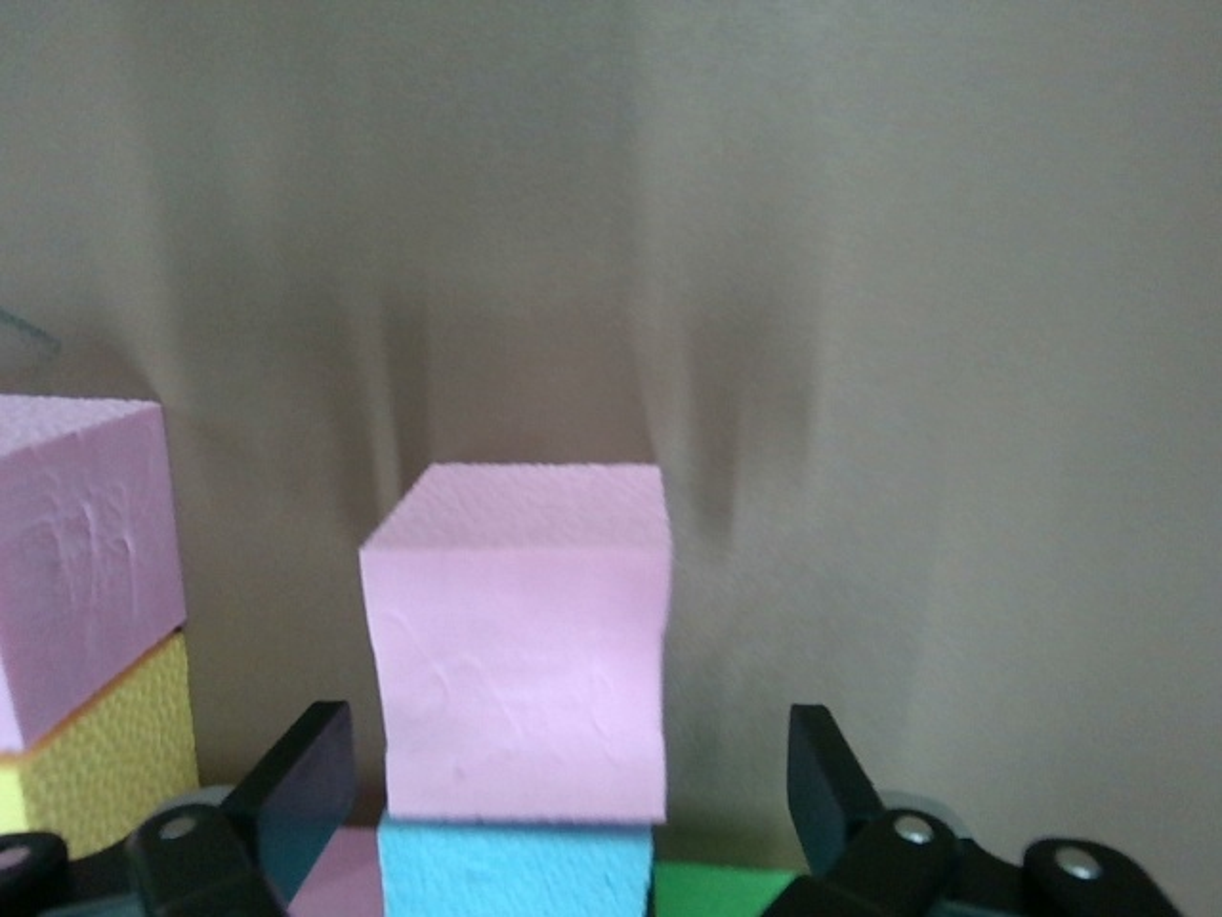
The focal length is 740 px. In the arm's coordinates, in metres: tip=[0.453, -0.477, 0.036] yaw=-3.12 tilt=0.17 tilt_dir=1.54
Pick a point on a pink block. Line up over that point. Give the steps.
Pink block: at (520, 577)
Spot straight below the gripper: (570, 746)
Gap right in the picture ~ -0.006 m
Gap up in the picture ~ 0.047 m
Picture right, in the arm's axes = (cos(yaw), sin(yaw)) = (cos(-3.12), sin(-3.12)) = (-1.000, -0.022)
Picture up, in the arm's axes = (-sin(yaw), cos(yaw)) = (0.022, -1.000)
Move = gap right * picture right + gap up * picture up = -0.006 * (-1.000, -0.022) + 0.047 * (0.022, -1.000) = (0.007, -0.047) m
Goal = tip + move = (0.453, -0.477) + (0.007, -0.047) = (0.460, -0.524) m
Length of the move = sqrt(0.007**2 + (-0.047)**2) = 0.048 m
Already lined up (within 0.02 m)? 0.048 >= 0.02, so no
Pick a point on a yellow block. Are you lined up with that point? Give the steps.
Yellow block: at (117, 759)
Spot straight below the gripper: (570, 746)
Gap right in the picture ~ -0.116 m
Gap up in the picture ~ -0.013 m
Picture right, in the arm's axes = (cos(yaw), sin(yaw)) = (cos(-3.12), sin(-3.12)) = (-1.000, -0.022)
Picture up, in the arm's axes = (-sin(yaw), cos(yaw)) = (0.022, -1.000)
Move = gap right * picture right + gap up * picture up = -0.116 * (-1.000, -0.022) + (-0.013) * (0.022, -1.000) = (0.116, 0.016) m
Goal = tip + move = (0.453, -0.477) + (0.116, 0.016) = (0.569, -0.461) m
Length of the move = sqrt(0.116**2 + 0.016**2) = 0.117 m
Lined up (within 0.02 m)? 0.117 >= 0.02, so no
